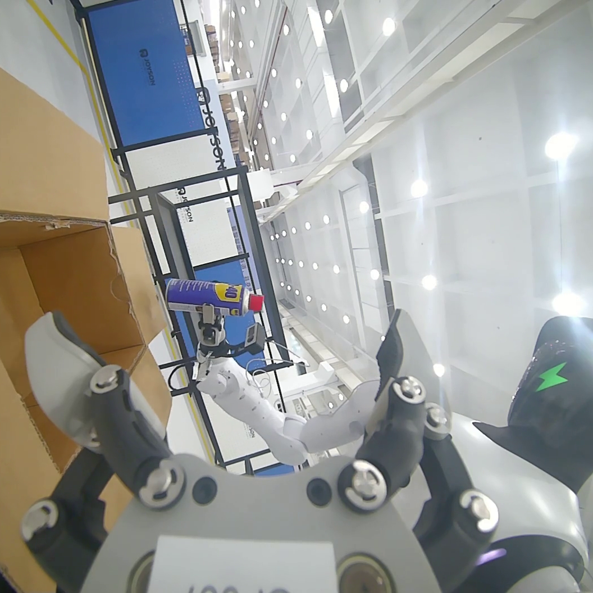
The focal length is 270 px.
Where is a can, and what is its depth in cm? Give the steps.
Location: (186, 295)
Endpoints: (165, 293), (263, 303)
Apparent size = sqrt((263 - 165)^2 + (303 - 293)^2) = 99 px
Physical size: about 19.5 cm
Distance = focal length * physical size / apparent size = 270 * 19.5 / 99 = 53.2 cm
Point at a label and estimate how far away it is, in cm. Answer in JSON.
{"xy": [188, 565], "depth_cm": 4.8}
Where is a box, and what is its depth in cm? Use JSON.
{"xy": [8, 204], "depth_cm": 22.1}
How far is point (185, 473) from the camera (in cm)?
6.2
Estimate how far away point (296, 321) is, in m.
7.37
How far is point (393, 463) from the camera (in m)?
0.07
